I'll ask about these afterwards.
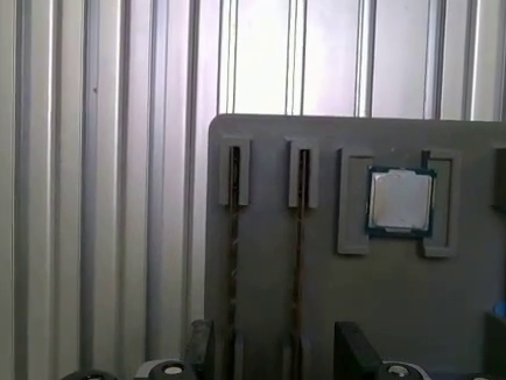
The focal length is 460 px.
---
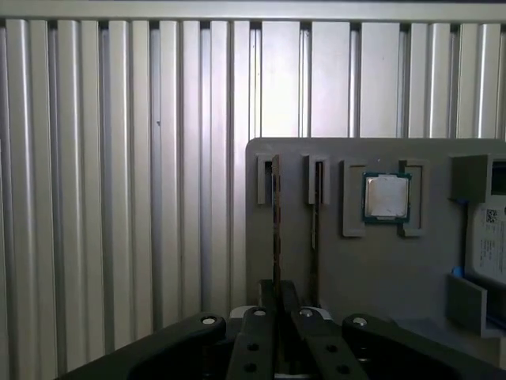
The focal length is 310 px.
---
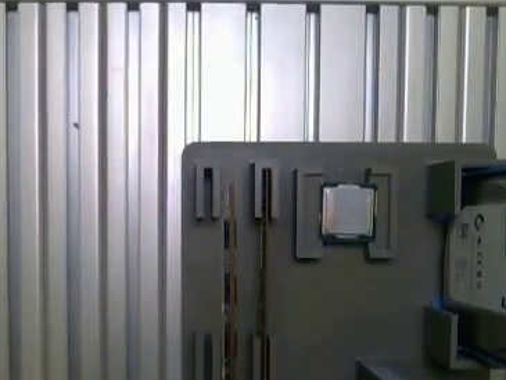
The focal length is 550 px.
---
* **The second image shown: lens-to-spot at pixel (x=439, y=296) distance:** 24.5 cm
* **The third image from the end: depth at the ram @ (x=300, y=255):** 25.5 cm
